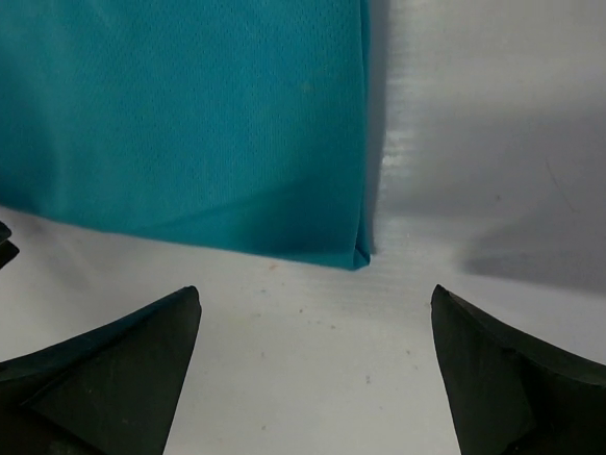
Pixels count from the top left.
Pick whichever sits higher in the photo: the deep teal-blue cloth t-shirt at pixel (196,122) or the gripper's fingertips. The deep teal-blue cloth t-shirt at pixel (196,122) is higher in the photo.
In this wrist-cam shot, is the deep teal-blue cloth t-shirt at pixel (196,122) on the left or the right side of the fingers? Easy: left.
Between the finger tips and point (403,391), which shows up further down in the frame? Point (403,391) is further down in the frame.
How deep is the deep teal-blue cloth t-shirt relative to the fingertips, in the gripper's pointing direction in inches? The deep teal-blue cloth t-shirt: 2.3 in.
